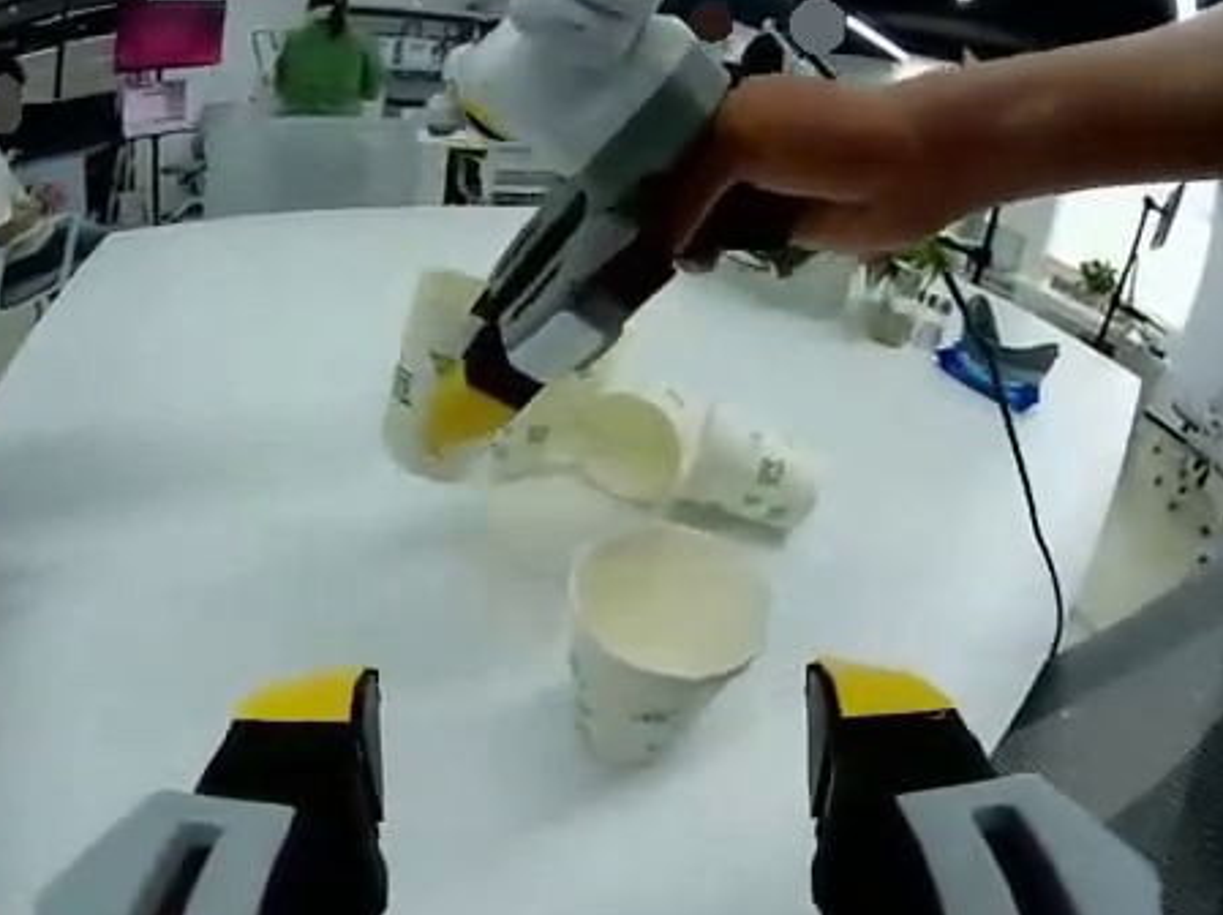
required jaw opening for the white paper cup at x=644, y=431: 7.4 centimetres
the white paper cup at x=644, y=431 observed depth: 36.9 centimetres
